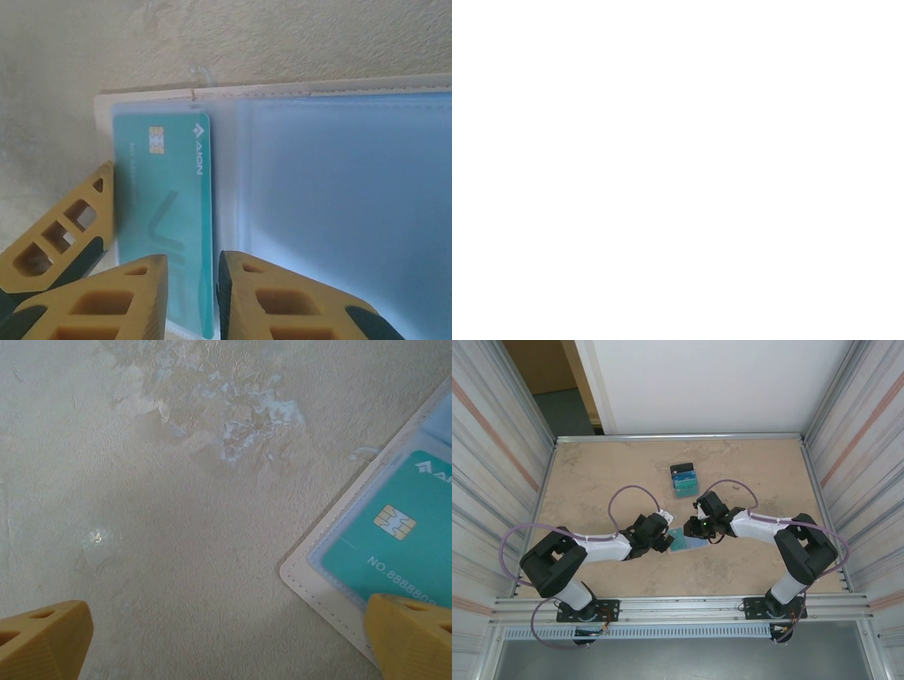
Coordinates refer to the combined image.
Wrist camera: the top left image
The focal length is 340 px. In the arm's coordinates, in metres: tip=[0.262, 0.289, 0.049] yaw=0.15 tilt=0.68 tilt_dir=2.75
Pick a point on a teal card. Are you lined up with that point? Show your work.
Teal card: pixel (179, 191)
Spot straight below the gripper: (248, 231)
Offset right in the picture: about -0.028 m
Offset up in the picture: about 0.010 m
Picture right, in the arm's axes = (cos(yaw), sin(yaw)) = (cos(0.15), sin(0.15)) = (0.989, 0.149)
Picture up, in the arm's axes = (-sin(yaw), cos(yaw)) = (-0.149, 0.989)
Move = offset right * picture right + offset up * picture up = -0.028 * (0.989, 0.149) + 0.010 * (-0.149, 0.989) = (-0.029, 0.006) m
Target = tip + move = (0.262, 0.289) + (-0.029, 0.006) = (0.233, 0.295) m
Distance to move = sqrt((-0.029)^2 + 0.006^2) = 0.030 m
Lined up (within 0.02 m)? 0.030 >= 0.02, so no
